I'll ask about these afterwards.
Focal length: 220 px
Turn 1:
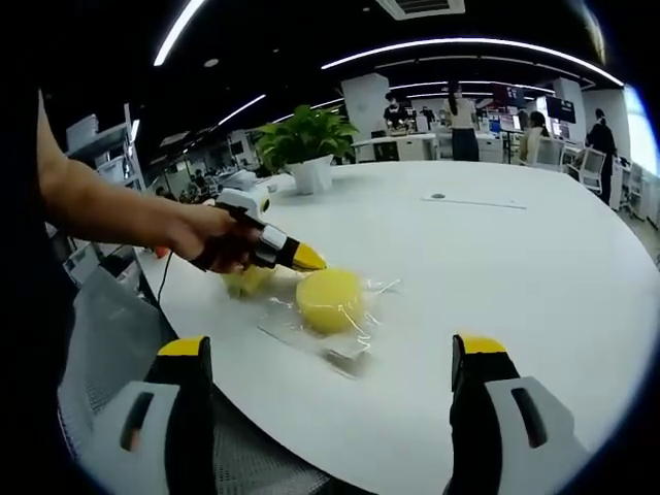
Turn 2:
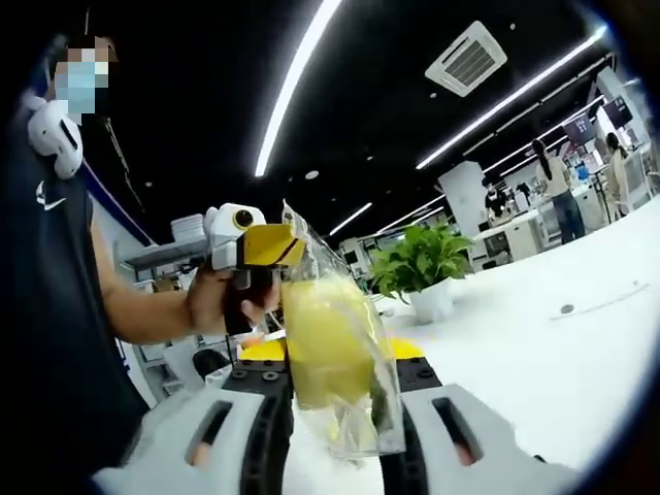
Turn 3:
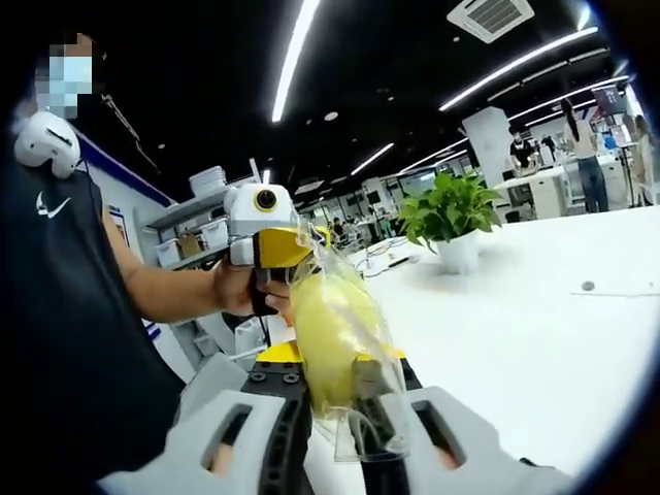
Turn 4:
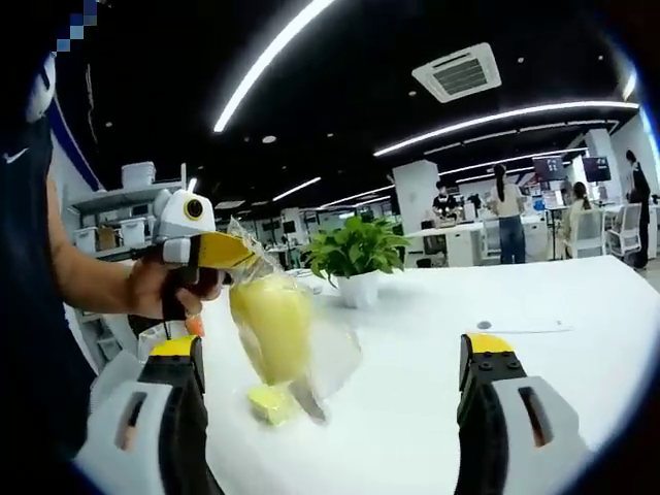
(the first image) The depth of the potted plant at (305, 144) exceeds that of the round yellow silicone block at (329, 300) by 44.1 cm.
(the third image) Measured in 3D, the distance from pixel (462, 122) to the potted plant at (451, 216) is 558.1 cm.
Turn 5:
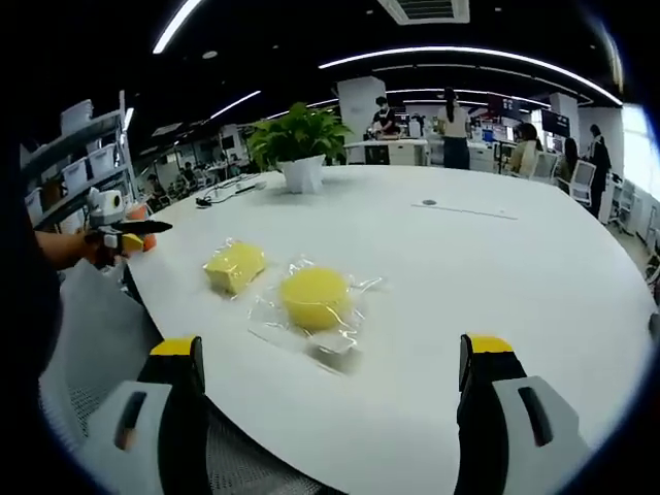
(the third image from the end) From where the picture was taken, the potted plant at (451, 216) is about 51.2 cm away.
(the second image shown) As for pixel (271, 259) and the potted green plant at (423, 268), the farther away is the potted green plant at (423, 268).
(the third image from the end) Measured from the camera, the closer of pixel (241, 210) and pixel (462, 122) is pixel (241, 210).
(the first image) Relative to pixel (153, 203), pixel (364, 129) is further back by 481.0 cm.
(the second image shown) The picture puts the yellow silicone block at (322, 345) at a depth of 7.9 cm.
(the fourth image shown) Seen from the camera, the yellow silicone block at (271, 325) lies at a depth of 10.8 cm.
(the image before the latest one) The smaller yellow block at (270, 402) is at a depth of 27.2 cm.
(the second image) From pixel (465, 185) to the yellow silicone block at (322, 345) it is 587.0 cm.
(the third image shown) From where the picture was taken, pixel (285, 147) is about 376.1 cm away.
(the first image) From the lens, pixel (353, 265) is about 34.6 cm away.
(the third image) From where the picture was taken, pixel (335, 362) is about 7.1 cm away.
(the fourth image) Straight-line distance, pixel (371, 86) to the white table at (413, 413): 296.2 cm.
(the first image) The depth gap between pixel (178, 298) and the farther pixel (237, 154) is 441.9 cm.
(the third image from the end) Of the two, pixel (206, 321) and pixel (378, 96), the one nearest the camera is pixel (206, 321).
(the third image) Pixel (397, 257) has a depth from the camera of 114.8 cm.
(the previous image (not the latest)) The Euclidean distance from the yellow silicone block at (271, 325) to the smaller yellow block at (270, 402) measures 27.7 cm.
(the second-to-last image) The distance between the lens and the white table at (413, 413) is 24.1 cm.
